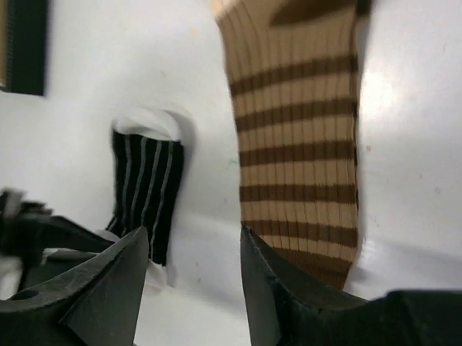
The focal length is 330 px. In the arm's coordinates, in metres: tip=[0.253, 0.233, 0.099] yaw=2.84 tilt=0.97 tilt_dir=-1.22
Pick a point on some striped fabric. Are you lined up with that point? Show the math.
Striped fabric: at (292, 62)
Spot straight below the gripper: (283, 209)
Gap right in the image ≈ 0.003 m
Gap up in the image ≈ 0.090 m
Image right, in the arm's axes = (cos(yaw), sin(yaw)) = (cos(2.84), sin(2.84)) = (-0.955, 0.297)
Image up, in the arm's axes = (-sin(yaw), cos(yaw)) = (-0.297, -0.955)
Move = gap right × image right + gap up × image up = 0.003 × (-0.955, 0.297) + 0.090 × (-0.297, -0.955) = (-0.030, -0.085) m
Goal = tip + move = (0.253, 0.233) + (-0.030, -0.085) = (0.223, 0.148) m
Length of the move = √((-0.030)² + (-0.085)²) = 0.090 m
Lined up (within 0.02 m)? 0.090 ≥ 0.02, so no
